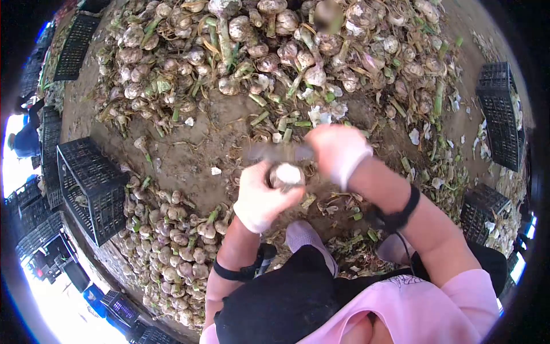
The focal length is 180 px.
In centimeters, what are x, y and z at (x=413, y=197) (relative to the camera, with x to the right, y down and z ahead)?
(21.0, 3.7, 20.0)

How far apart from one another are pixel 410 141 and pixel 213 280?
0.586 m

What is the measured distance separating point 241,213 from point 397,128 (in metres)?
0.443

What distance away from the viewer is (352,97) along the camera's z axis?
377 mm

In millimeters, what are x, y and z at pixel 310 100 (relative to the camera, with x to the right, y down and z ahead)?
(87, -168, 376)

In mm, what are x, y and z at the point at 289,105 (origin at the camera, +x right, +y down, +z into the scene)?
(41, -166, 411)

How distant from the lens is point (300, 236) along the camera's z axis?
0.453 meters

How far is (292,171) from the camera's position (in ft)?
0.772

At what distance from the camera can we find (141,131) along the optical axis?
0.472m

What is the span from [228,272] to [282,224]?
255 mm

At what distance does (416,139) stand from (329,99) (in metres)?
0.288

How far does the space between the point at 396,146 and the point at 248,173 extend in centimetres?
40.6

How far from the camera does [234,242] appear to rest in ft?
0.802

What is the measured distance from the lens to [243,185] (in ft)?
0.805

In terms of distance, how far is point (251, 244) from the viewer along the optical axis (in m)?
0.260

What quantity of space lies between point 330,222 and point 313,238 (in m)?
0.066

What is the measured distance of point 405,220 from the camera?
0.205 metres

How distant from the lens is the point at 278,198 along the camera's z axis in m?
0.211
